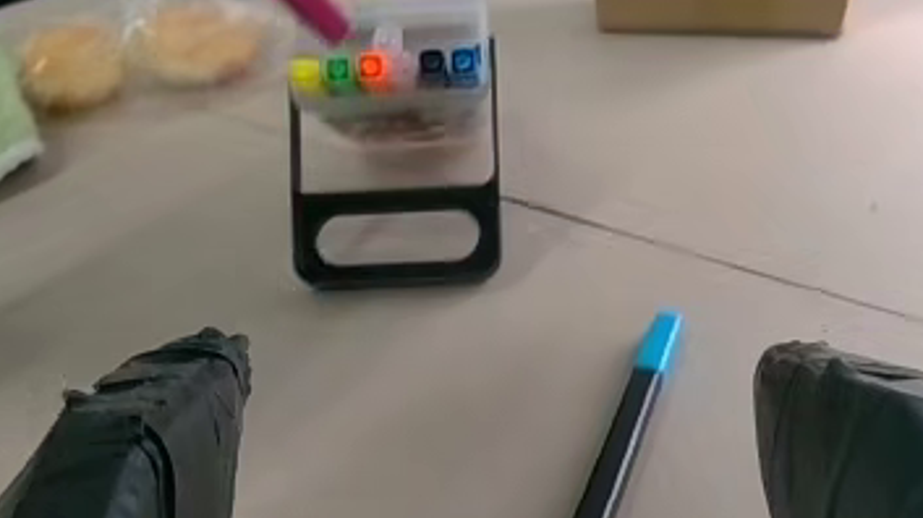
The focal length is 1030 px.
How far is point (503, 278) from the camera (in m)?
0.393
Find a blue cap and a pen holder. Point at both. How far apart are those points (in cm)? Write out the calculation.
Blue cap: pixel (660, 344), depth ≈ 33.7 cm
Pen holder: pixel (393, 134), depth ≈ 43.5 cm
Gap across the image ≈ 12.0 cm
Depth gap = 43.5 − 33.7 = 9.8 cm
Total distance = √(gap across the image² + depth gap²) = √(12.0² + 9.8²) = 15.5 cm
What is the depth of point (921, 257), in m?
0.377
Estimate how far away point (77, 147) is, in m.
0.543
